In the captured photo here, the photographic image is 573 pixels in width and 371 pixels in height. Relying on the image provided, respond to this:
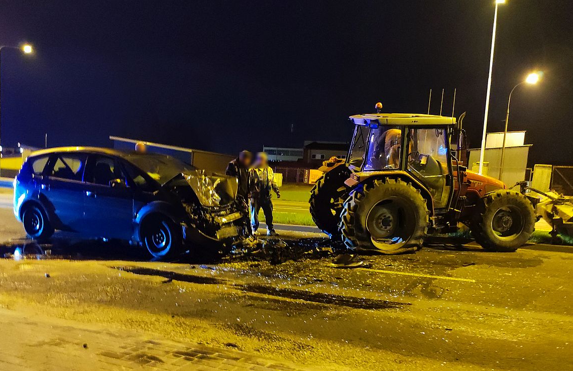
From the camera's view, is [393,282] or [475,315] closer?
[475,315]

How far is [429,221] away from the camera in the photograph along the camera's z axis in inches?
291

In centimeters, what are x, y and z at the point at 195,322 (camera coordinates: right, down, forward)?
(-97, 145, 421)

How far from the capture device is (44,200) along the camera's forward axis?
7.42 meters

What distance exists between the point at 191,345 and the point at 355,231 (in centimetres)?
423

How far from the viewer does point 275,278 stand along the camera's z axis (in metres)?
5.86

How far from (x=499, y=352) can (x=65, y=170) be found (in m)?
7.35

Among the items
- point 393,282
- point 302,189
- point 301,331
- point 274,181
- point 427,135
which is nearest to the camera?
point 301,331

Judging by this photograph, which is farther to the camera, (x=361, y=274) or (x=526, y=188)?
(x=526, y=188)

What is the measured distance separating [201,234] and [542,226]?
985 centimetres

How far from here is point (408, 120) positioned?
7.23 m

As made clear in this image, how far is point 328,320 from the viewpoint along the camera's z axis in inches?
171

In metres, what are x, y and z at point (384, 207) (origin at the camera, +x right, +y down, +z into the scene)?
(1.86, 0.41, 7.44)

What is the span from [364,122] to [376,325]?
432 centimetres

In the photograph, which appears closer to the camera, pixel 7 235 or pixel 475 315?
pixel 475 315

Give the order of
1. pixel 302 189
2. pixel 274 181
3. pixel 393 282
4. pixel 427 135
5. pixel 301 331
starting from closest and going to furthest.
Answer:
pixel 301 331 → pixel 393 282 → pixel 427 135 → pixel 274 181 → pixel 302 189

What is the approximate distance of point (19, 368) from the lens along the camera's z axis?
9.90ft

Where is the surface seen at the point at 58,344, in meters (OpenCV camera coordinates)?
(-1.98, 1.38, 3.45)

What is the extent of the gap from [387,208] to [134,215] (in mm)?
4530

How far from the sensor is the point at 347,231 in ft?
23.4

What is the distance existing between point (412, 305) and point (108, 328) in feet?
11.2

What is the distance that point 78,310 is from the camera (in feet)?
14.6

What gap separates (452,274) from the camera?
6140mm
